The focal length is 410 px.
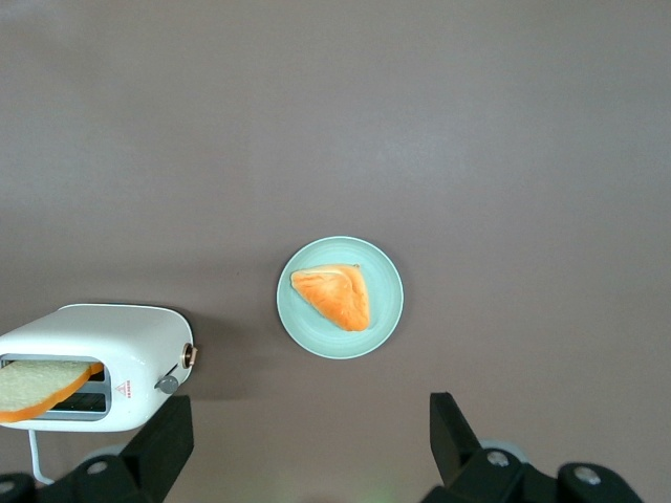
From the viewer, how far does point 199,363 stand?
0.676 m

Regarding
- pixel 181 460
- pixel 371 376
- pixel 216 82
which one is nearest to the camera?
pixel 181 460

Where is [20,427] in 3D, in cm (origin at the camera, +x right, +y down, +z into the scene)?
(-41.6, 22.7, 52.2)

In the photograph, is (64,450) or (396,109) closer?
(396,109)

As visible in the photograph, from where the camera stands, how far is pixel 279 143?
0.628 metres

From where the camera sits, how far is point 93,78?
61.3 cm

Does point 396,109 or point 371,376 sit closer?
point 396,109

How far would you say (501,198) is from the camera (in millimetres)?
643

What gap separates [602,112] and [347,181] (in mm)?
414

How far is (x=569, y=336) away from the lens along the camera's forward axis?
67.6 centimetres

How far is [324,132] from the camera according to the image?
2.054ft

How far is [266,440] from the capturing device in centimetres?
69.7

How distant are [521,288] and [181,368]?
0.555 metres

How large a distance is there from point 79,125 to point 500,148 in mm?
659

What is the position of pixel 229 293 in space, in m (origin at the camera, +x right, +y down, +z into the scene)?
(-0.181, 0.068, 0.660)

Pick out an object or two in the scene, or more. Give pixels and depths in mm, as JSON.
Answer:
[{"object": "green plate", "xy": [388, 304], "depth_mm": 651}, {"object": "toaster button", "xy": [166, 385], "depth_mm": 528}]

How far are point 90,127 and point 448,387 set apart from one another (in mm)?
715

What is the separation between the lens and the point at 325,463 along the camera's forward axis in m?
0.704
